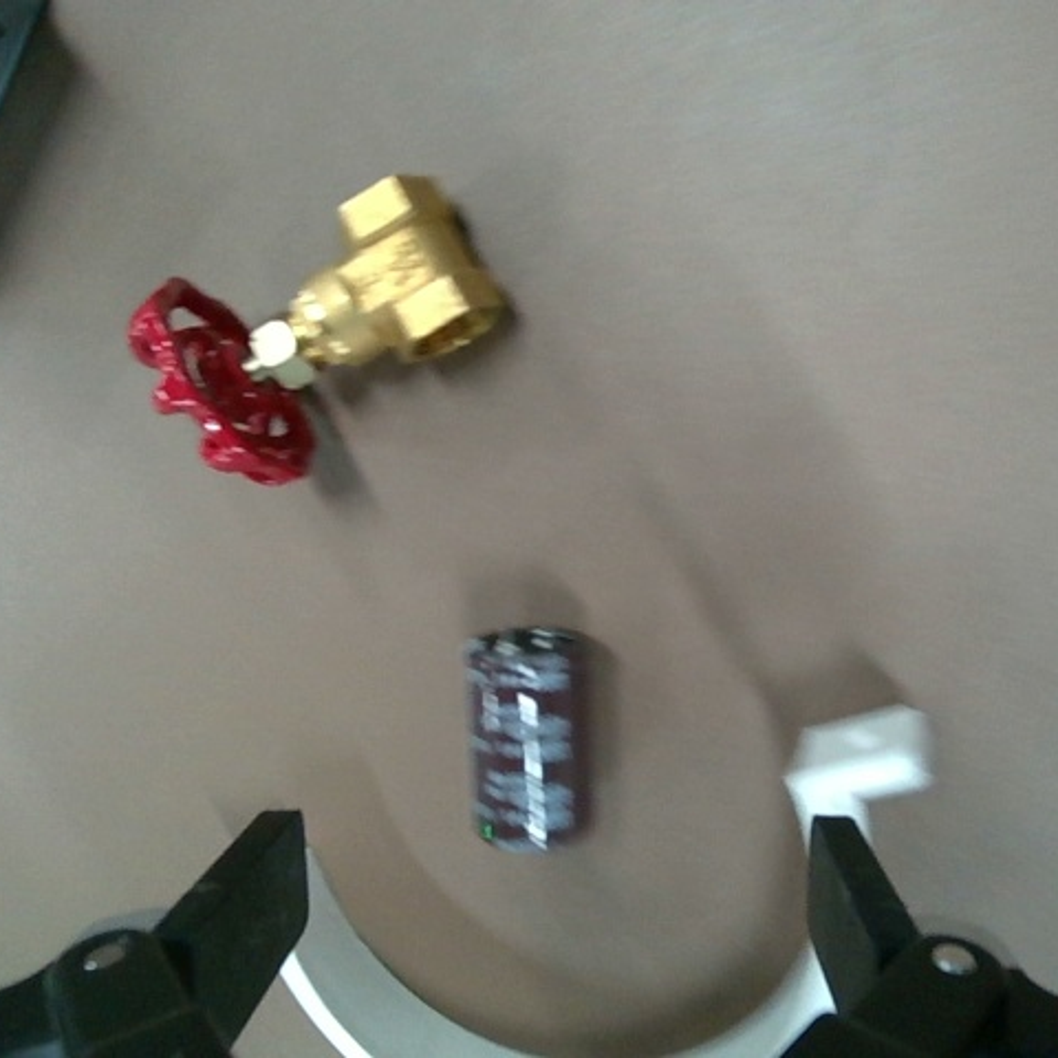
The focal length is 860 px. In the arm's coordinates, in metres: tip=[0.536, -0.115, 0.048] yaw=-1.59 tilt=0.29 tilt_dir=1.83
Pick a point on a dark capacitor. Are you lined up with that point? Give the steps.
Dark capacitor: at (532, 735)
Going straight down, the gripper lands at: (629, 750)
Error right in the image ≈ -0.016 m
Error up in the image ≈ 0.012 m
Image right, in the arm's axes = (cos(yaw), sin(yaw)) = (cos(-1.59), sin(-1.59)) = (-0.019, -1.000)
Image up, in the arm's axes = (-sin(yaw), cos(yaw)) = (1.000, -0.019)
Move = error right × image right + error up × image up = -0.016 × (-0.019, -1.000) + 0.012 × (1.000, -0.019) = (0.012, 0.016) m
New position = tip + move = (0.536, -0.115) + (0.012, 0.016) = (0.548, -0.099) m
Length of the move = √(0.012² + 0.016²) = 0.02000 m
Lined up (within 0.02 m)? 0.02000 ≥ 0.02, so no
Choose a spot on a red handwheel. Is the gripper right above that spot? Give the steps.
Red handwheel: at (225, 397)
Going straight down, the gripper lands at: (629, 750)
Error right in the image ≈ -0.082 m
Error up in the image ≈ 0.089 m
Image right, in the arm's axes = (cos(yaw), sin(yaw)) = (cos(-1.59), sin(-1.59)) = (-0.019, -1.000)
Image up, in the arm's axes = (-sin(yaw), cos(yaw)) = (1.000, -0.019)
Move = error right × image right + error up × image up = -0.082 × (-0.019, -1.000) + 0.089 × (1.000, -0.019) = (0.091, 0.080) m
New position = tip + move = (0.536, -0.115) + (0.091, 0.080) = (0.627, -0.035) m
Length of the move = √(0.091² + 0.080²) = 0.121 m
Lined up (within 0.02 m)? 0.121 ≥ 0.02, so no
